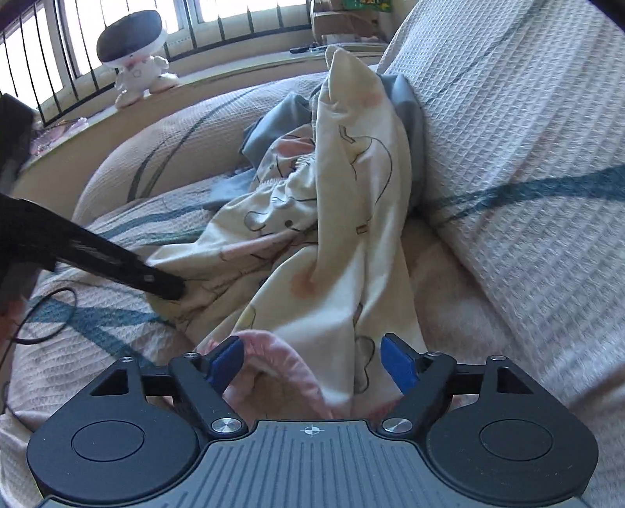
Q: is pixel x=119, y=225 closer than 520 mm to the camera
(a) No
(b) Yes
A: b
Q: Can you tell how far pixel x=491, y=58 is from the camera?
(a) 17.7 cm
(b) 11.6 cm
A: a
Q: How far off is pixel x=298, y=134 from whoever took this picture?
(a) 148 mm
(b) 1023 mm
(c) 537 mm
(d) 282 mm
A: d
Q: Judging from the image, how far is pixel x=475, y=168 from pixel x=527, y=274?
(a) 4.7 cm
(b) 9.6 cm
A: b
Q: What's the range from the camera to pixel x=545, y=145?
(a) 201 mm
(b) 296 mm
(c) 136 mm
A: c
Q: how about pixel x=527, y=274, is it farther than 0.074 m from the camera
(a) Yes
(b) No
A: a
